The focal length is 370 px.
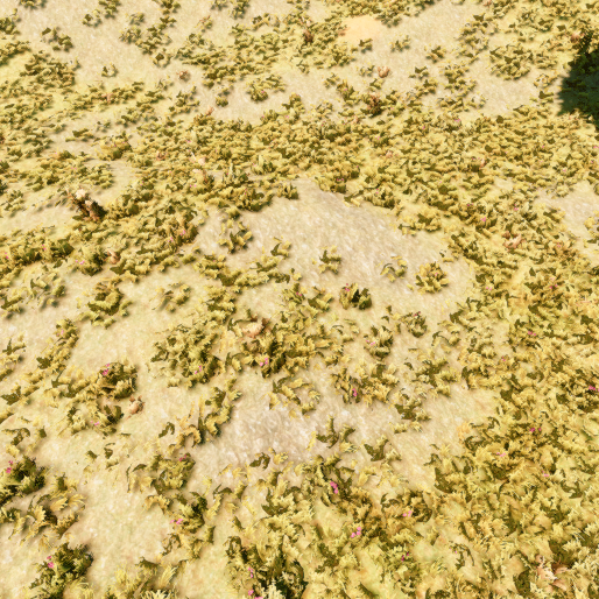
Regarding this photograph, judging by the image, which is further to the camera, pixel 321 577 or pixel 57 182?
pixel 57 182

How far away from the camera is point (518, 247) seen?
9365mm

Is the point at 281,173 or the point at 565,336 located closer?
the point at 565,336

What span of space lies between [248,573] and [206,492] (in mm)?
1245

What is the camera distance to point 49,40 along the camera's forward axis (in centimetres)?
1367

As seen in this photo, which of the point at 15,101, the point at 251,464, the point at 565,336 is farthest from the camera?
the point at 15,101

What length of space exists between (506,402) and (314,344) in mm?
3832

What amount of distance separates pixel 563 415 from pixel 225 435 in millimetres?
6209

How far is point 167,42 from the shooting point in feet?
46.2

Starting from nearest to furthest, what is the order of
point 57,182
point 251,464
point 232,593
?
point 232,593 → point 251,464 → point 57,182

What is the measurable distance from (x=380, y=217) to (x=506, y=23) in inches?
424

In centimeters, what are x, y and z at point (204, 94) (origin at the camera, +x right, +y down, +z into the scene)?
(-338, -727, 1335)

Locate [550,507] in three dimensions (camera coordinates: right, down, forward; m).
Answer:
(4.00, 3.32, 5.88)

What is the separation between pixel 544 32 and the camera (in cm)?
1359

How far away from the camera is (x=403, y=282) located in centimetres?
854

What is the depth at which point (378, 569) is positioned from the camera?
5.10m

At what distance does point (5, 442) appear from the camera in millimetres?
5990

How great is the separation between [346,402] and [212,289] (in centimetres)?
342

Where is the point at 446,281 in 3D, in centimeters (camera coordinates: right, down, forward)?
(337, -41, 851)

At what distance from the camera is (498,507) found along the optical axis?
5.82m

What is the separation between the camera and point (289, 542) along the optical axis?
530 centimetres

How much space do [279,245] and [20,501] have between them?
6.23 m

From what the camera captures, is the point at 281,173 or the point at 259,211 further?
the point at 281,173
